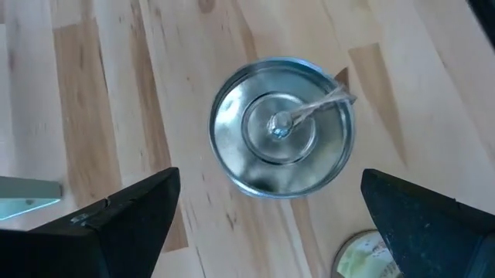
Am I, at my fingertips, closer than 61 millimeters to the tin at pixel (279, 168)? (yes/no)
yes
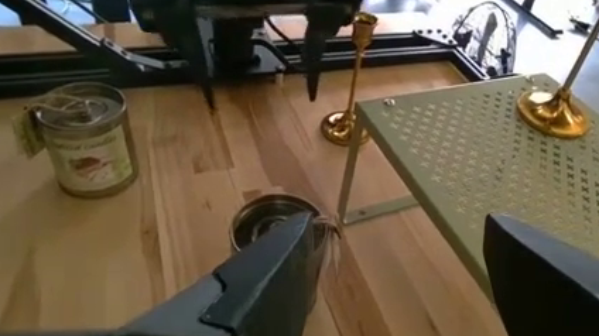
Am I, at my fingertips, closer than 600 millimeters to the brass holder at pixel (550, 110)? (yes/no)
yes
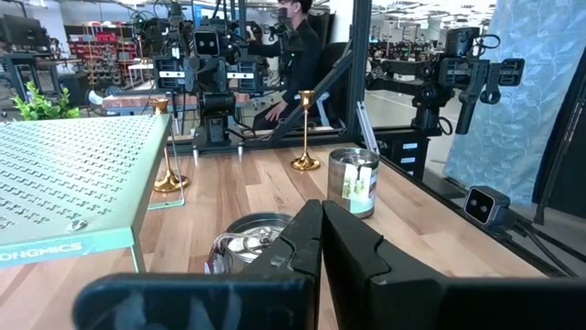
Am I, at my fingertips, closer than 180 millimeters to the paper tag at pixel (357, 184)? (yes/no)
no
